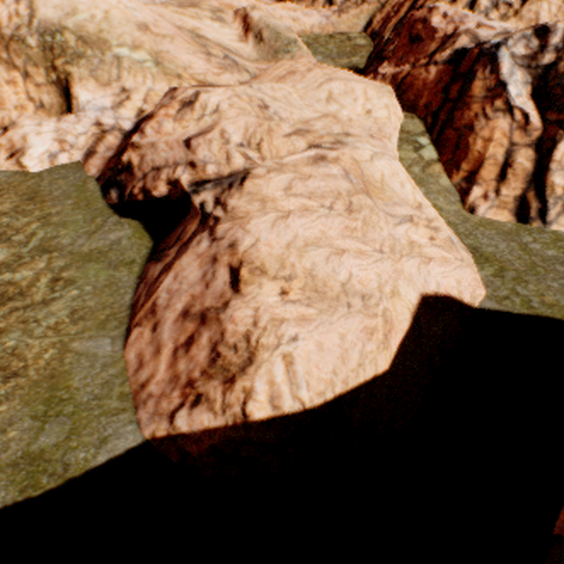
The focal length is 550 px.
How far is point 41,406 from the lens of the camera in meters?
12.9

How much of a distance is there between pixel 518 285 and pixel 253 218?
804 centimetres

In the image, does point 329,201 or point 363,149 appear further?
point 363,149

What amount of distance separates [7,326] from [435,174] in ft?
47.7

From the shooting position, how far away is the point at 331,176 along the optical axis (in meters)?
15.6

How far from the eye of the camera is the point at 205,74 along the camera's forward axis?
25234 millimetres

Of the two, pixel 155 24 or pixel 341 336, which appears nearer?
pixel 341 336

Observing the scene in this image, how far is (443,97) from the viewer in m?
21.6

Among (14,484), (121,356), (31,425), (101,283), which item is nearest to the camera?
(14,484)

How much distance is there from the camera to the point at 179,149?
1704 centimetres

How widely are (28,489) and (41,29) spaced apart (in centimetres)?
1859

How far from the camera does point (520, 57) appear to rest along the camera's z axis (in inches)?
785

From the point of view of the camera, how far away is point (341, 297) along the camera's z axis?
1269cm

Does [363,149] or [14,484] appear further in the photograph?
[363,149]

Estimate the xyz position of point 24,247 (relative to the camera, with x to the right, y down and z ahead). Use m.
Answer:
(-7.44, -1.07, 17.73)

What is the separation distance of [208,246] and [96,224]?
19.0ft

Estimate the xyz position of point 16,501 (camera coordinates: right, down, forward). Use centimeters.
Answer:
(-466, 393, 1099)

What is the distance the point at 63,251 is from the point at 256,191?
6.45m

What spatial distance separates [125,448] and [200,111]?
10.8m

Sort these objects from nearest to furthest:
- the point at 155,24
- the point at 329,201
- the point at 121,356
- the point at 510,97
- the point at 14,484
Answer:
the point at 14,484 → the point at 121,356 → the point at 329,201 → the point at 510,97 → the point at 155,24

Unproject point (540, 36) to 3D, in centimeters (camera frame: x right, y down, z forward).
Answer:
(1041, -992, 2016)

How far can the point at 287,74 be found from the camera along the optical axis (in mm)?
24874

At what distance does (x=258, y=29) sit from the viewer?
3219 centimetres
